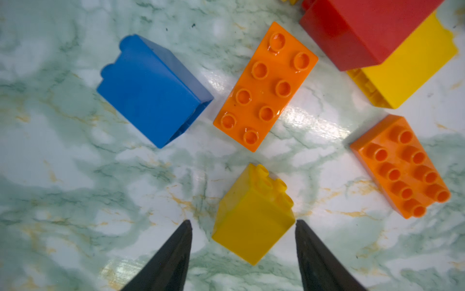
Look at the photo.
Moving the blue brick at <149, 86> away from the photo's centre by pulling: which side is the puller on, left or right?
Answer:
left
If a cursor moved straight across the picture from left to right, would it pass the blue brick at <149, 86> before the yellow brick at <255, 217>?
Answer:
yes
